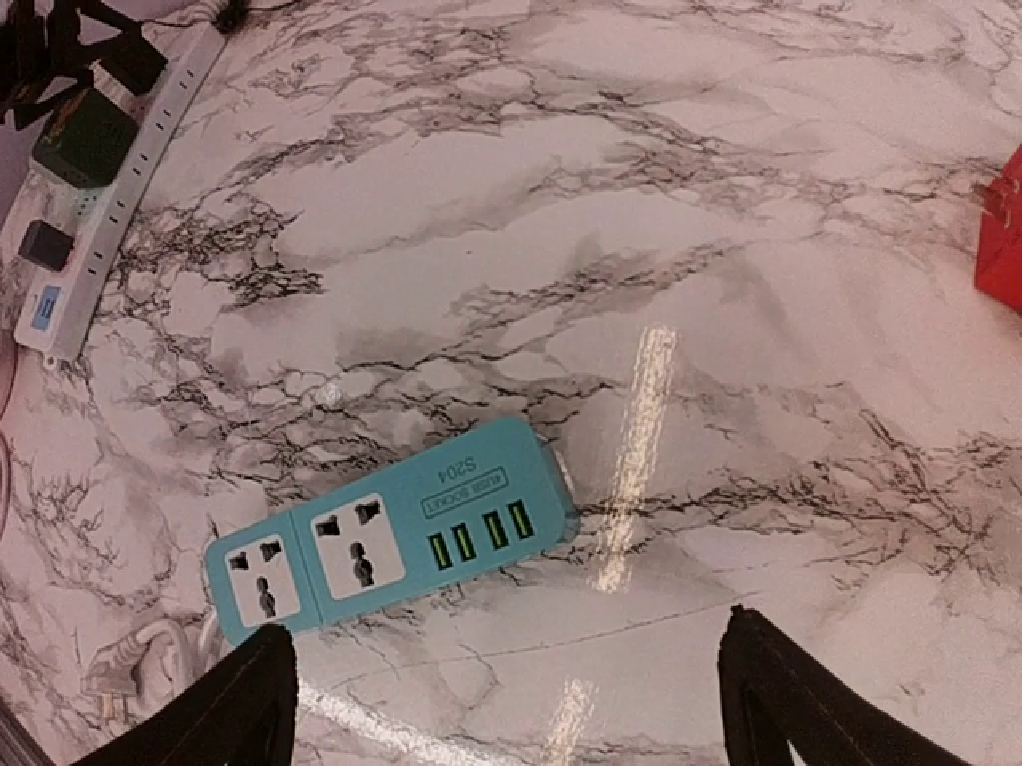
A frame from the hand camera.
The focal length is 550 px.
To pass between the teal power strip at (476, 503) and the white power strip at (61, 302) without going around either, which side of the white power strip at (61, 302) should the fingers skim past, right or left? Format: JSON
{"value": "right"}

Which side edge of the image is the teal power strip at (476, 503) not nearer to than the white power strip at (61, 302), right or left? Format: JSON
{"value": "left"}

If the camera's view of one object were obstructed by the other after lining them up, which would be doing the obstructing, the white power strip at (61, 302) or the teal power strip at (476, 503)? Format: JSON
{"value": "the teal power strip"}

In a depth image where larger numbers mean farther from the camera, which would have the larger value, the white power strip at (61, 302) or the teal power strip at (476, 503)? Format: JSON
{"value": "the white power strip"}

